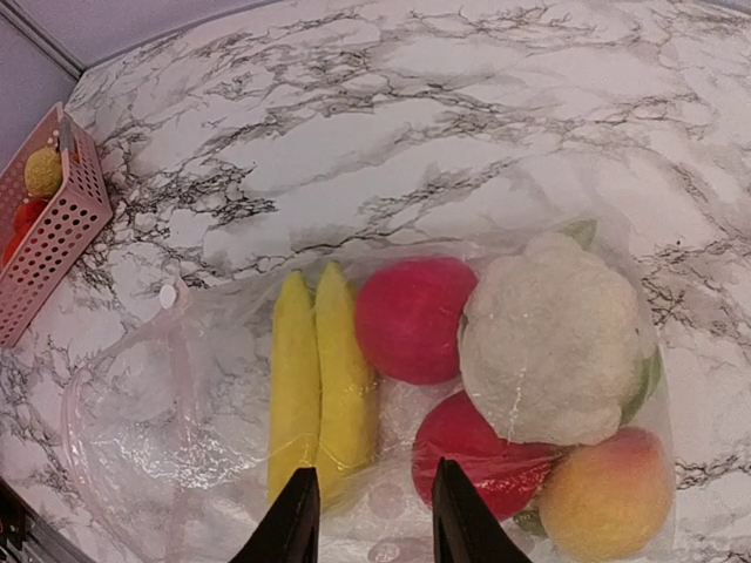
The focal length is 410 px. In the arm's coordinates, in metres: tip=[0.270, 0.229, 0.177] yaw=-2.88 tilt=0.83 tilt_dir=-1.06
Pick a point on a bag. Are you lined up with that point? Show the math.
Bag: at (183, 440)
Where the gripper would land, going straight down: (428, 445)
Gap right in the picture ≈ -0.206 m
Gap up in the picture ≈ -0.012 m
Picture right, in the arm's axes = (cos(yaw), sin(yaw)) = (cos(-2.88), sin(-2.88)) = (-0.966, -0.259)
Picture up, in the arm's axes = (-sin(yaw), cos(yaw)) = (0.259, -0.966)
Move = gap right × picture right + gap up × picture up = -0.206 × (-0.966, -0.259) + (-0.012) × (0.259, -0.966) = (0.196, 0.065) m
New position = tip + move = (0.270, 0.229) + (0.196, 0.065) = (0.466, 0.294) m
Distance to move = √(0.196² + 0.065²) = 0.206 m
Lined up (within 0.02 m)? 0.206 ≥ 0.02, so no
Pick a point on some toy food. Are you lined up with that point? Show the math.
Toy food: at (411, 304)
Where the gripper would land, going straight down: (428, 445)
Gap right in the picture ≈ -0.004 m
Gap up in the picture ≈ 0.074 m
Picture right, in the arm's axes = (cos(yaw), sin(yaw)) = (cos(-2.88), sin(-2.88)) = (-0.966, -0.259)
Picture up, in the arm's axes = (-sin(yaw), cos(yaw)) = (0.259, -0.966)
Move = gap right × picture right + gap up × picture up = -0.004 × (-0.966, -0.259) + 0.074 × (0.259, -0.966) = (0.023, -0.070) m
New position = tip + move = (0.270, 0.229) + (0.023, -0.070) = (0.293, 0.159) m
Distance to move = √(0.023² + (-0.070)²) = 0.074 m
Lined up (within 0.02 m)? 0.074 ≥ 0.02, so no
